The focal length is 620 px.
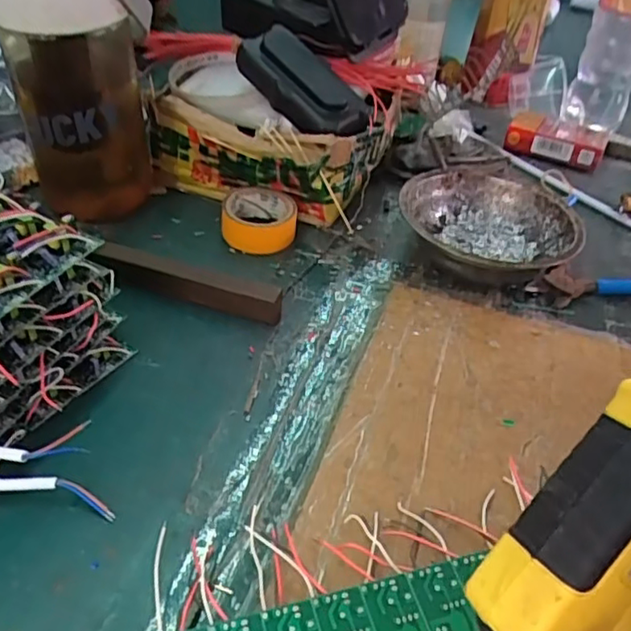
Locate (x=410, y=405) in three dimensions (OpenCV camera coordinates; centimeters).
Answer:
(5.3, 5.0, 34.8)

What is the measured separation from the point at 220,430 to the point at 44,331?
0.100 m

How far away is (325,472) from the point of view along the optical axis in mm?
308

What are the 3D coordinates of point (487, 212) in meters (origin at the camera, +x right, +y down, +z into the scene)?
(0.138, -0.083, 0.502)

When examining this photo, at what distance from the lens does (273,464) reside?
0.316 meters

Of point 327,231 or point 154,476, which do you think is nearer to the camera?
point 154,476

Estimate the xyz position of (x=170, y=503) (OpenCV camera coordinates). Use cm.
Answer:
(-6.9, 8.9, 29.4)

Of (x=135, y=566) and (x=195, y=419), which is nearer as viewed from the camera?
(x=135, y=566)

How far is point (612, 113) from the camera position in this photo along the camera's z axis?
26.26 inches

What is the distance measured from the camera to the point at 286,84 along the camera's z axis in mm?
458

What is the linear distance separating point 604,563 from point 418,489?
156 millimetres

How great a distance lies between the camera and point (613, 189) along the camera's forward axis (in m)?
0.576

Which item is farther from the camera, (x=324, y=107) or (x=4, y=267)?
(x=324, y=107)

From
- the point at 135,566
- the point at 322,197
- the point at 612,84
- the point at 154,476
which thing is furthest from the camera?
the point at 612,84

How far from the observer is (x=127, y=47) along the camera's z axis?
41.2 centimetres

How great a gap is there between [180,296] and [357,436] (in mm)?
152

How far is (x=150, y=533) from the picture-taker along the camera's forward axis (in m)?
0.282

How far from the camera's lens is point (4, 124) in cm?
48.4

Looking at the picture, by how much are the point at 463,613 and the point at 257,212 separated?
0.323m

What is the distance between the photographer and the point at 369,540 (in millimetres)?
274

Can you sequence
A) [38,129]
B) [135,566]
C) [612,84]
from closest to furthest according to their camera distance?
[135,566] < [38,129] < [612,84]

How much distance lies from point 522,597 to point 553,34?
1.158 metres

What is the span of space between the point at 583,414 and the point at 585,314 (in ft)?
0.339
